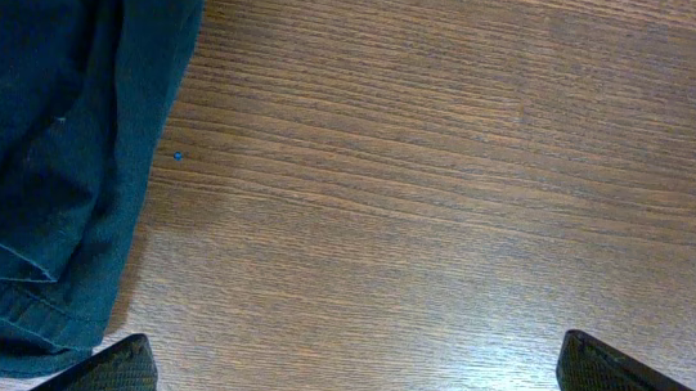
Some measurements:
Prompt: Distance of the navy fabric near [37, 143] from the lens? A rough figure will do. Spell it out.
Response: One hundred thirty-eight millimetres

Prompt: depth of the point at [631, 59]
A rough figure will do. Spell it out.
Response: One hundred eighty-eight millimetres

Prompt: Give me the depth of the point at [10, 77]. A rough figure will do. Spell it out.
Response: One hundred thirty-seven millimetres

Prompt: Tell me the distance from the viewpoint to the point at [183, 326]. A rough figure will do. Spell it out.
Response: One hundred ninety-nine millimetres

Prompt: How far is the point at [407, 320] from where the picture was taken? A rough figure will do. Spell it out.
Response: Two hundred three millimetres

